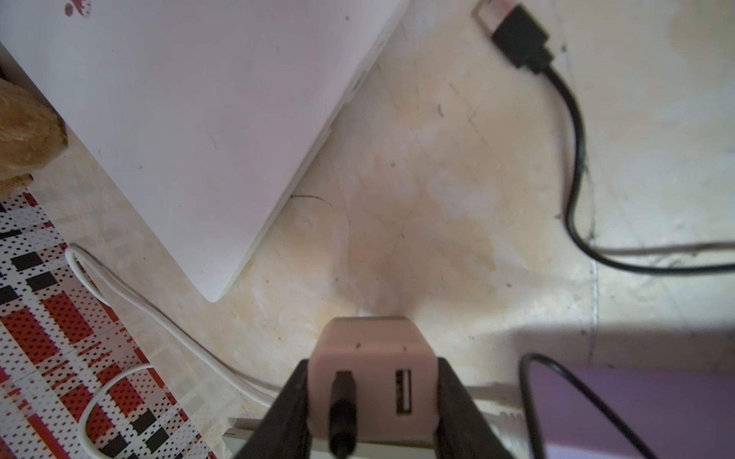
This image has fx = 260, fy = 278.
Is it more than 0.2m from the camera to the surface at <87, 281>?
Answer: yes
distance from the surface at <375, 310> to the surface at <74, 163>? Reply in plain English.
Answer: The estimated distance from the surface at <74, 163> to the surface at <375, 310> is 0.307m.
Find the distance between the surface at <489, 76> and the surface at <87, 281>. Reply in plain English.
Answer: In the real scene, the surface at <489, 76> and the surface at <87, 281> are separated by 0.532m, point to point.
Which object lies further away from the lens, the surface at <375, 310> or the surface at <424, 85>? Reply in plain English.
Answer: Of the surface at <375, 310> and the surface at <424, 85>, the more remote from the camera is the surface at <375, 310>.
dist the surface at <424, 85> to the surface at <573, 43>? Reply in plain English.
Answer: Going straight from the surface at <424, 85> to the surface at <573, 43> covers 0.041m.
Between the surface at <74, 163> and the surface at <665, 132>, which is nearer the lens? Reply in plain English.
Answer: Checking the surface at <665, 132> against the surface at <74, 163>, the one with less depth is the surface at <665, 132>.
